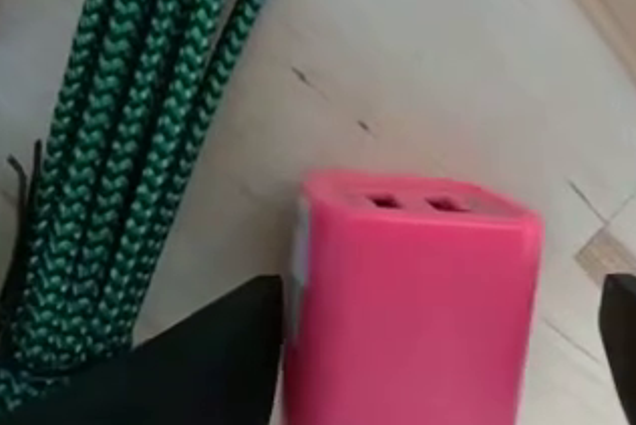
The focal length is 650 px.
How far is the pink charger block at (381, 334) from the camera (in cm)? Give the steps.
Actual size ≈ 3.3 cm
Edge pixels: (288, 326), (526, 348)
Size in the image = sqrt((526 - 288)^2 + (348 - 326)^2) = 239 px
Depth = focal length * actual size / size in the image = 650 * 3.3 / 239 = 9.0 cm
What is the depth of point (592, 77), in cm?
11.5
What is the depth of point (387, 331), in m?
0.084
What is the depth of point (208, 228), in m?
0.110
